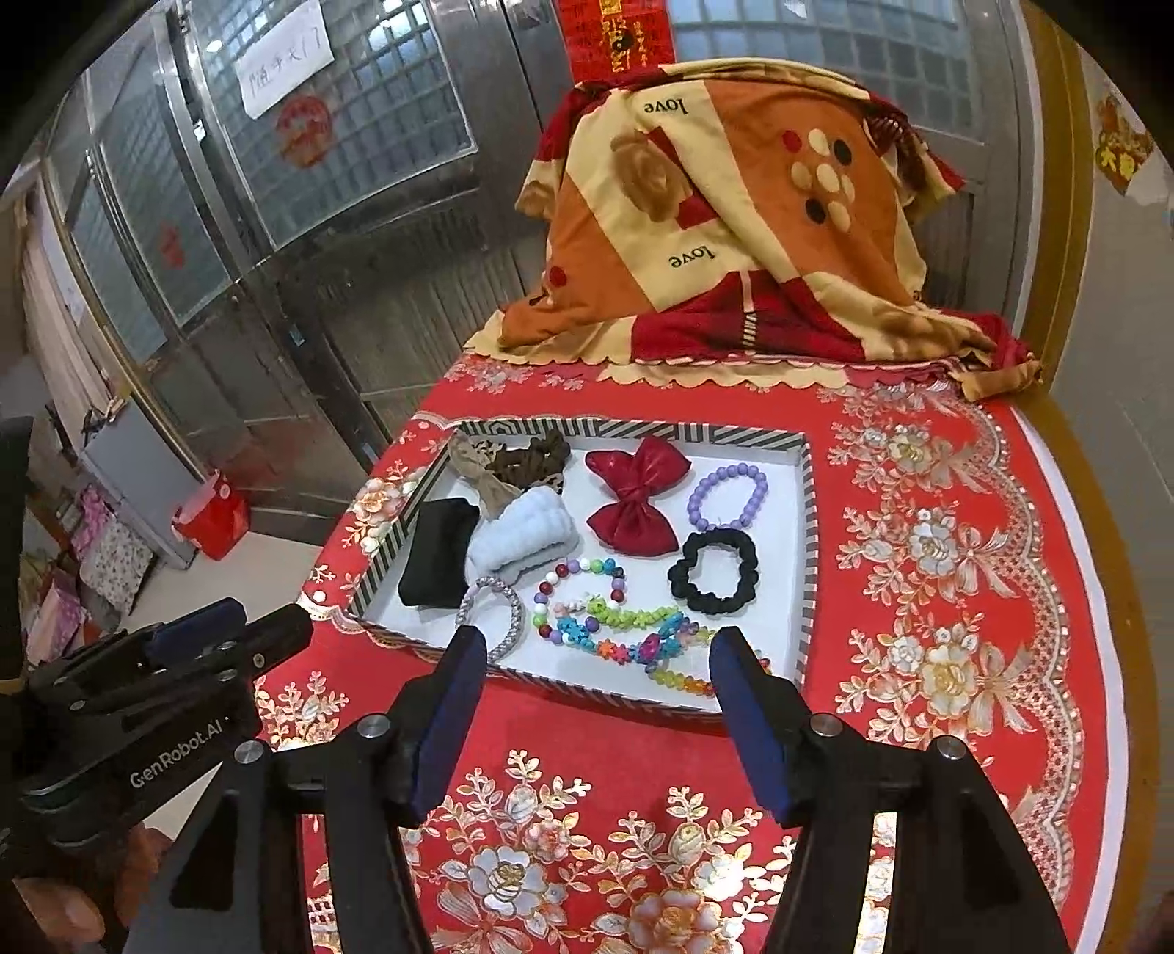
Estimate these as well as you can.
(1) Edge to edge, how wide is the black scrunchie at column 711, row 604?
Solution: 6.3 cm
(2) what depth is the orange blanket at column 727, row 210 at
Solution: 44.3 cm
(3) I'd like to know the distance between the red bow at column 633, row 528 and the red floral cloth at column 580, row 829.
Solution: 21.4 cm
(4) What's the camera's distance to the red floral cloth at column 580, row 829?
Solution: 22.4 cm
